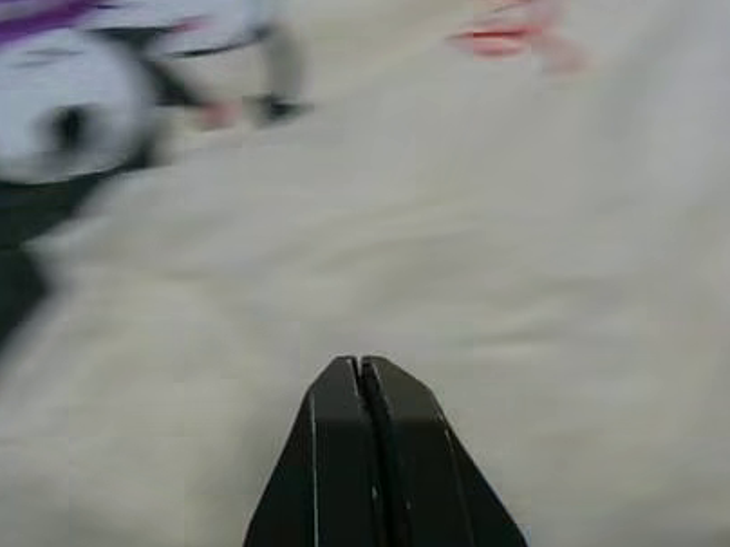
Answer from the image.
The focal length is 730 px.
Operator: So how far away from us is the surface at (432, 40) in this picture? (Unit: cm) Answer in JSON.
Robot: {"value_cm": 38.6}
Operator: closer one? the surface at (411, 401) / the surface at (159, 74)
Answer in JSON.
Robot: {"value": "surface at (411, 401)"}
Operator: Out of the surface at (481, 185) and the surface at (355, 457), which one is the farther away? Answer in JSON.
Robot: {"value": "surface at (481, 185)"}
